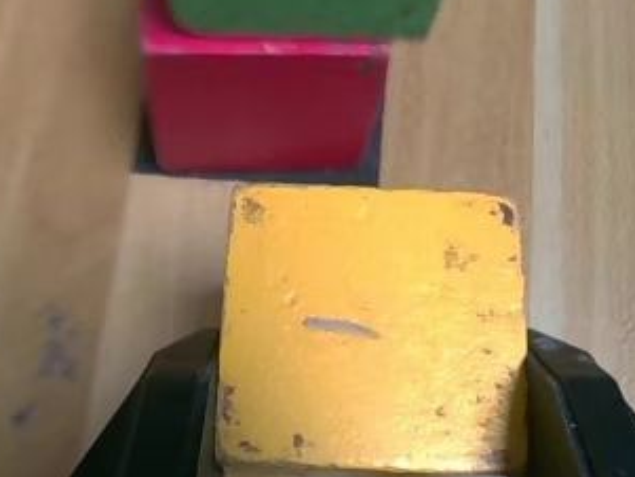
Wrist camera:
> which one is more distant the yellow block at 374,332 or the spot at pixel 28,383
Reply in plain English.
That's the spot at pixel 28,383.
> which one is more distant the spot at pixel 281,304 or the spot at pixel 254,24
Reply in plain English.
That's the spot at pixel 254,24.
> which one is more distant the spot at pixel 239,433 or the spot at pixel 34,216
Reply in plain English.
That's the spot at pixel 34,216.
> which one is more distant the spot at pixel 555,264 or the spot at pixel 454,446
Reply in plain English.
That's the spot at pixel 555,264.
